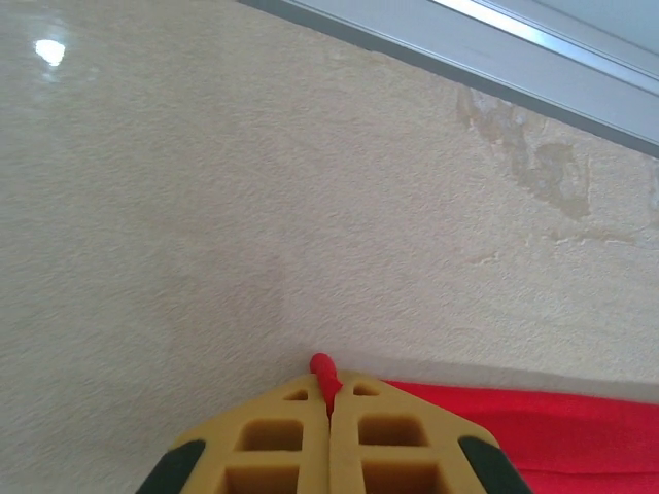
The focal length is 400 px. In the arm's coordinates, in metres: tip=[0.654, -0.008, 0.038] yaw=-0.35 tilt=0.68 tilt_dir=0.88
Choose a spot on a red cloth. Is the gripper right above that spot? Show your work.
Red cloth: at (580, 445)
Spot straight below the gripper: (320, 384)
Error right in the image: about 0.078 m
Error up in the image: about -0.019 m
Image right, in the arm's axes = (cos(yaw), sin(yaw)) = (cos(-0.35), sin(-0.35)) = (0.939, -0.343)
Image up, in the arm's axes = (-sin(yaw), cos(yaw)) = (0.343, 0.939)
Move = error right * image right + error up * image up = 0.078 * (0.939, -0.343) + (-0.019) * (0.343, 0.939) = (0.067, -0.045) m
Target = tip + move = (0.654, -0.008) + (0.067, -0.045) = (0.721, -0.053) m
Length of the move = sqrt(0.067^2 + (-0.045)^2) = 0.081 m
Lined up (within 0.02 m)? 0.081 >= 0.02, so no
